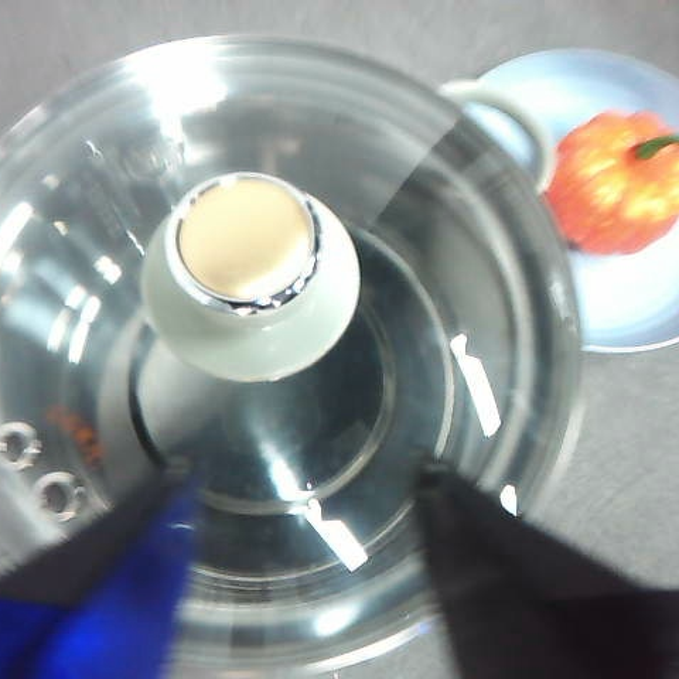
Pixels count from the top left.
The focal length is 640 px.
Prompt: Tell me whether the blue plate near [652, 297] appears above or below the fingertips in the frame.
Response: Above.

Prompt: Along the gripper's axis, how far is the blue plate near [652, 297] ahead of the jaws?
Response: 24.8 cm.

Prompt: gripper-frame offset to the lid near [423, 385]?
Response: Right: 5.3 cm, down: 4.9 cm, forward: 15.1 cm.

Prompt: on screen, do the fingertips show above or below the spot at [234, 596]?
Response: Above.

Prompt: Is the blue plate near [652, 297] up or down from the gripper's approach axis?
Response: Down.

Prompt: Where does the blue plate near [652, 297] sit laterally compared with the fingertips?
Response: Right: 20.3 cm.

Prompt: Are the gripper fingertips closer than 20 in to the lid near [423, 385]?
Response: Yes.

